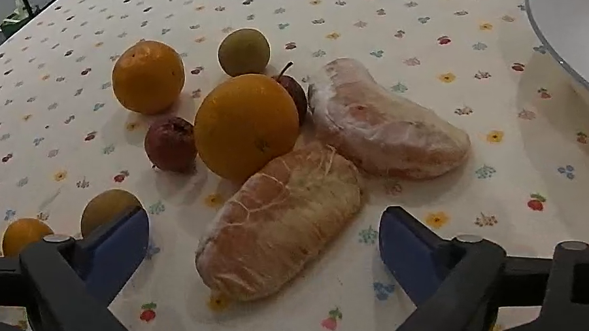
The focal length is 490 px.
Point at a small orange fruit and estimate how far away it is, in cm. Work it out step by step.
Pixel: (148, 71)
Opposite edges: (136, 112), (159, 42)
Size in pixels = √((159 - 136)² + (112 - 42)²) = 74 px
Actual size ≈ 3.8 cm
Distance from the camera = focal length × actual size / size in pixels = 490 × 3.8 / 74 = 25.2 cm
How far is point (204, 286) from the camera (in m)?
0.162
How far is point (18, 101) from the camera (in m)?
0.311
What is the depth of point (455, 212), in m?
0.162
